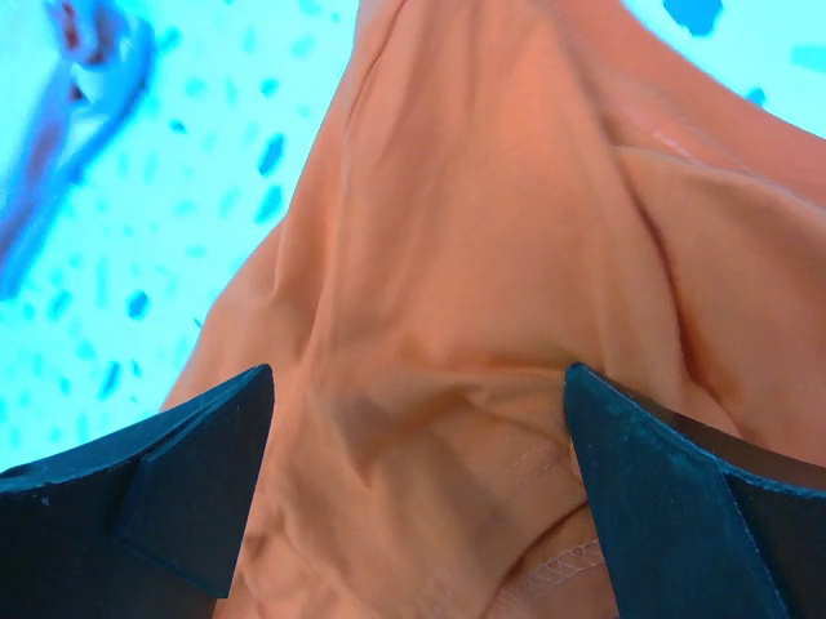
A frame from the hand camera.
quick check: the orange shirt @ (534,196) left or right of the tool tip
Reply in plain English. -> Relative to the gripper, the orange shirt is on the right.
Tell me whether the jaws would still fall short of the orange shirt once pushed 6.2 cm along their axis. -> no
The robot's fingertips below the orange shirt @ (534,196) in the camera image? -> Yes.
